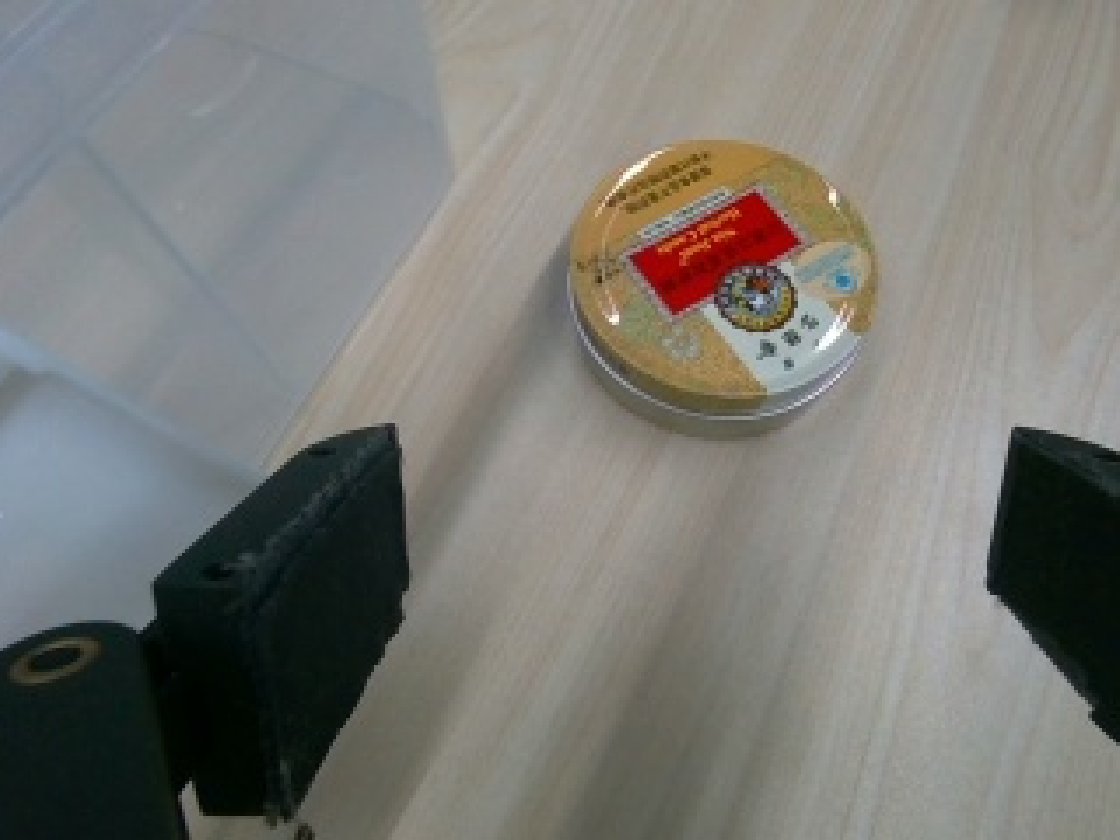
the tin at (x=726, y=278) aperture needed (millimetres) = 68
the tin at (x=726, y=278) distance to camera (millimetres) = 169
